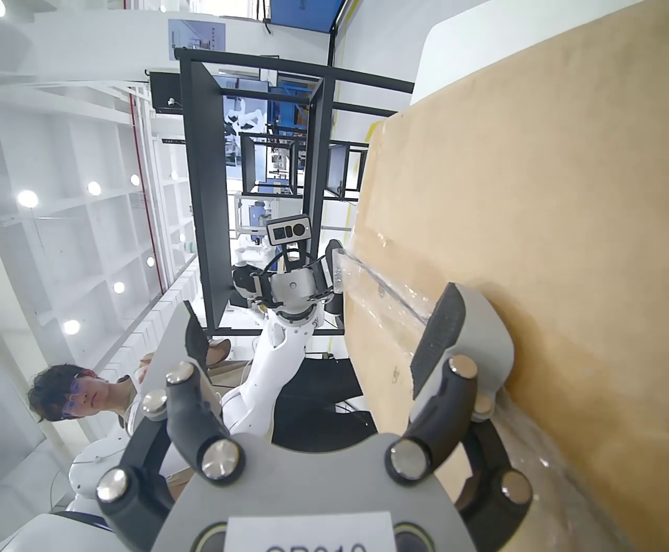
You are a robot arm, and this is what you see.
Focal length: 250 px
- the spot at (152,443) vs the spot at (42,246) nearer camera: The spot at (152,443).
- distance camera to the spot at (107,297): 415.2 cm.
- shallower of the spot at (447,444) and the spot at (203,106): The spot at (447,444).
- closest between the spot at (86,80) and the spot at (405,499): The spot at (405,499).
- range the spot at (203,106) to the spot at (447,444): 87.4 cm.
